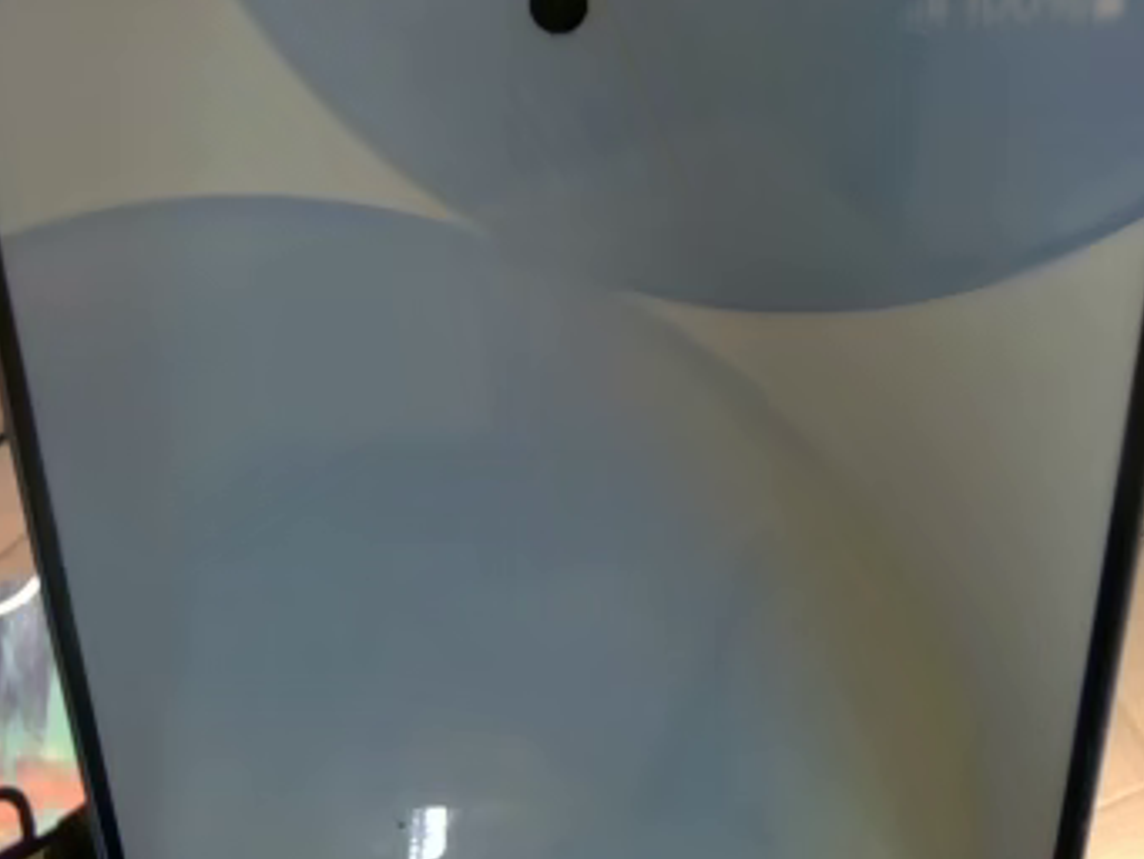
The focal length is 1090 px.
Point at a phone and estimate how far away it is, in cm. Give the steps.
Position in the image: (582, 310)
Edges: (45, 580), (1125, 580)
Span in the image = 1125 - 45 = 1080 px
True span ≈ 7.4 cm
Distance from the camera = focal length × true span / span in the image = 1090 × 7.4 / 1080 = 7.5 cm
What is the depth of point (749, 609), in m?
0.07
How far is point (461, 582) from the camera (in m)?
0.07
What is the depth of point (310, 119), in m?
0.07
